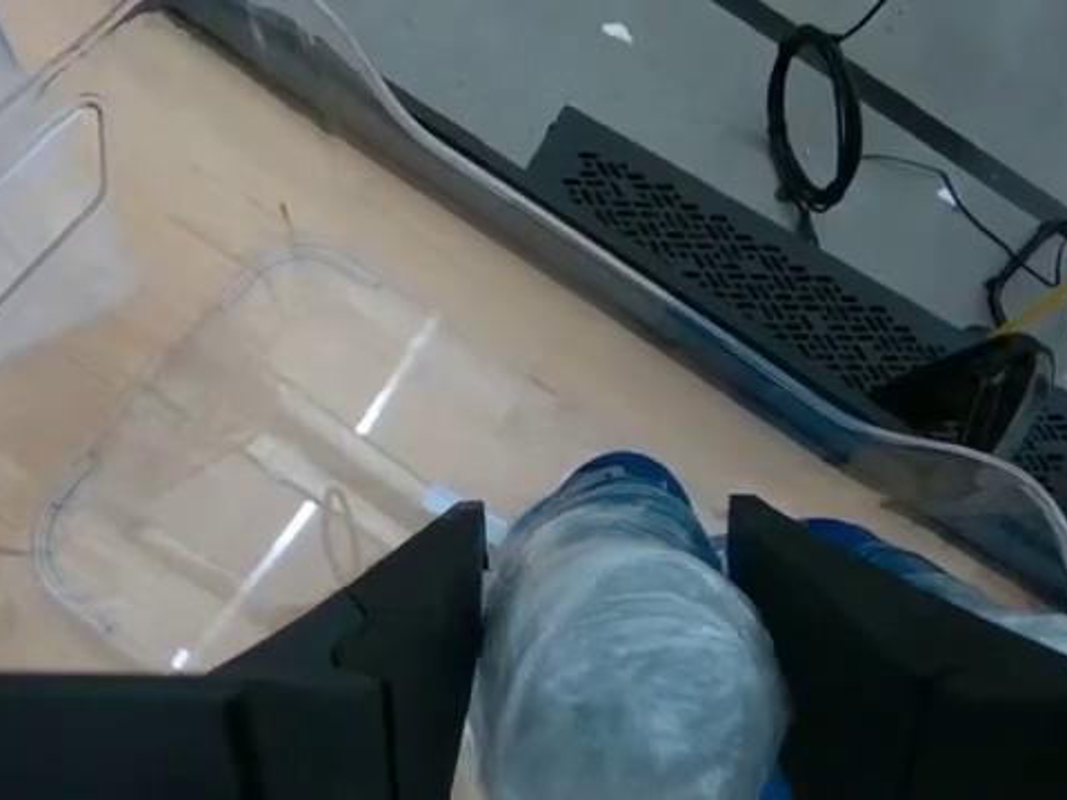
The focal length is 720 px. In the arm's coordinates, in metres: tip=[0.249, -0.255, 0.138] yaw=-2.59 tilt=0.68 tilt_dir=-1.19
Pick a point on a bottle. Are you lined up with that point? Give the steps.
Bottle: at (634, 645)
Where the gripper would land if it went straight down: (598, 526)
Error right in the picture ~ -0.005 m (measured parallel to the ground, though from here the point appears right of the landing spot)
Error up in the picture ~ -0.017 m
Picture right, in the arm's axes = (cos(yaw), sin(yaw)) = (cos(-2.59), sin(-2.59)) = (-0.852, -0.524)
Picture up, in the arm's axes = (-sin(yaw), cos(yaw)) = (0.524, -0.852)
Move = error right * picture right + error up * picture up = -0.005 * (-0.852, -0.524) + (-0.017) * (0.524, -0.852) = (-0.005, 0.017) m
Target = tip + move = (0.249, -0.255) + (-0.005, 0.017) = (0.244, -0.238) m
Distance to move = sqrt((-0.005)**2 + 0.017**2) = 0.018 m
Lined up (within 0.02 m)? 0.018 < 0.02, so yes
